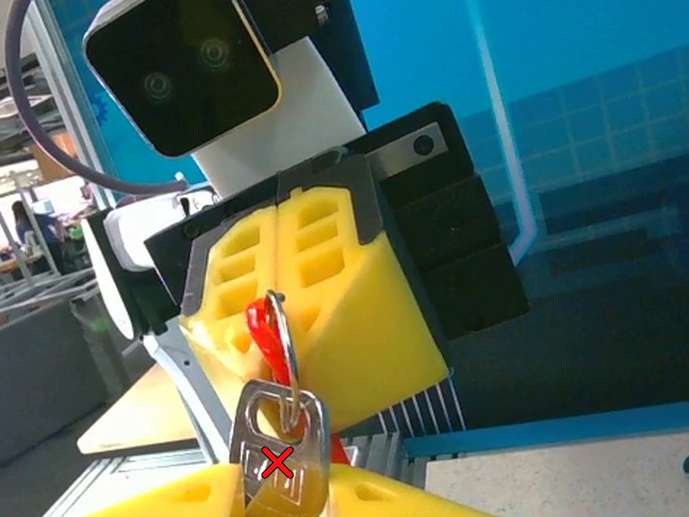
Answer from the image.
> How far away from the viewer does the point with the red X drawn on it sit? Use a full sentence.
The camera sees the point with the red X drawn on it at a depth of 9.3 cm.
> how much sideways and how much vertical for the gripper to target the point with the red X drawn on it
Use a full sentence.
Lining the jaws up with the point with the red X drawn on it requires a translation of 0.0 cm left and 0.4 cm up.
